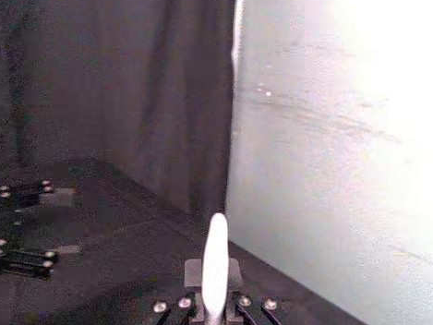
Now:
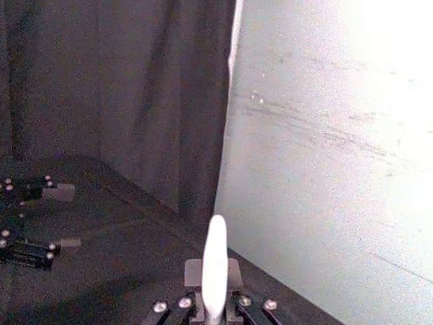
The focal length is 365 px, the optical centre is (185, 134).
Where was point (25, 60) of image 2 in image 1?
[25, 65]
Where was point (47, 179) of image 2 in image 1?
[44, 184]
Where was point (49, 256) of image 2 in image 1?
[47, 264]
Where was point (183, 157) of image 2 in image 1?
[191, 155]
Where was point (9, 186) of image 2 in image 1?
[5, 194]
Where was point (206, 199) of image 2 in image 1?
[216, 198]
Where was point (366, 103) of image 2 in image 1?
[378, 89]
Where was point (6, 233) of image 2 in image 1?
[0, 242]
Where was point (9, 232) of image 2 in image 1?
[5, 241]
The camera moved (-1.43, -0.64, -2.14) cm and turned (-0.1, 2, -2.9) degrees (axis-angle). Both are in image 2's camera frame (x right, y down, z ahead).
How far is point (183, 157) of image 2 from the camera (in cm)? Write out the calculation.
Match in image 1: (191, 155)
Lens distortion: small
Corrected for the turn = (191, 155) rotated by (0.1, -2, 2.9) degrees = (177, 154)
Disparity in x = 177 - 183 = -6 px, too small to triangulate
Depth ≈ 94.7 cm
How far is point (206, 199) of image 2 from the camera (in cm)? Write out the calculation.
Match in image 1: (216, 198)
Lens distortion: small
Corrected for the turn = (216, 198) rotated by (0.1, -2, 2.9) degrees = (200, 198)
Disparity in x = 200 - 206 = -6 px, too small to triangulate
Depth ≈ 95.8 cm
